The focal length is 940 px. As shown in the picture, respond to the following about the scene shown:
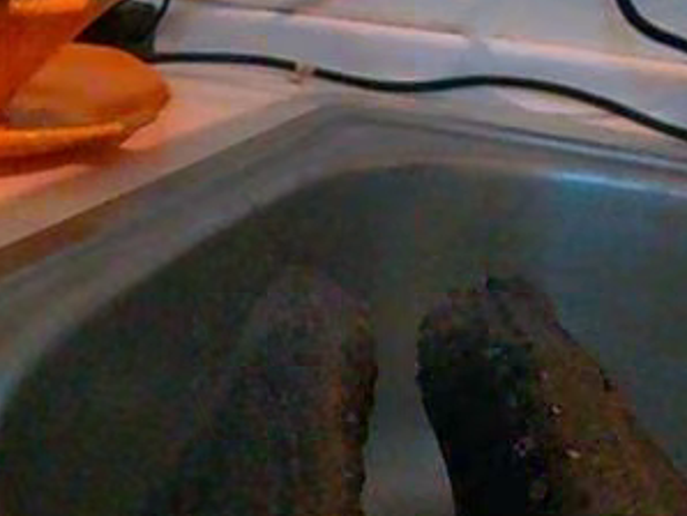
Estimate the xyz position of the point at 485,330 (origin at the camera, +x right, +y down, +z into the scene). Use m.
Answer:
(0.013, 0.007, 0.086)

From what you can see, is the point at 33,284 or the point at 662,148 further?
the point at 662,148

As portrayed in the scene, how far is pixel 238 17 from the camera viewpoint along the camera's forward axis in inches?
21.64

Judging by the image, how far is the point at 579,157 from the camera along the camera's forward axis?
426 mm

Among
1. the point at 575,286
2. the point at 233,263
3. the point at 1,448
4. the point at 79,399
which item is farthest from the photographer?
the point at 575,286

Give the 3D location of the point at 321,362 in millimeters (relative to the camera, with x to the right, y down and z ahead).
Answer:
(-2, 9, 78)

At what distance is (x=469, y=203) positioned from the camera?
41.9 cm

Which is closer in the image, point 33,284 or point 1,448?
point 1,448

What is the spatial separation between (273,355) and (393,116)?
392mm

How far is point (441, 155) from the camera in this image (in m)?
0.421

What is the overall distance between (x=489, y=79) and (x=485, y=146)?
0.088 m

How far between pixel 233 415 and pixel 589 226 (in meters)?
0.370

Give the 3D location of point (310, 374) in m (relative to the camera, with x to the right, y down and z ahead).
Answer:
(-0.003, 0.010, 0.076)

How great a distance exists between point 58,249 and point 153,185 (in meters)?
0.074

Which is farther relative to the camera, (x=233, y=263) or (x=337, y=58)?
(x=337, y=58)

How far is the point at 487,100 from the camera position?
1.667 feet

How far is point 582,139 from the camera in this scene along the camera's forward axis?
44.1 cm

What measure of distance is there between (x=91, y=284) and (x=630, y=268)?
26.0cm

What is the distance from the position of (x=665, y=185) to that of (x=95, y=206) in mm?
249

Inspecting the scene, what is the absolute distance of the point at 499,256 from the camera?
426 mm

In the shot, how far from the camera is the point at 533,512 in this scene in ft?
0.228

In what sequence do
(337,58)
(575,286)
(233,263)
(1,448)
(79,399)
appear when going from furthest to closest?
(337,58) > (575,286) > (233,263) > (79,399) > (1,448)

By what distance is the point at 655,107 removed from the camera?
0.476 m
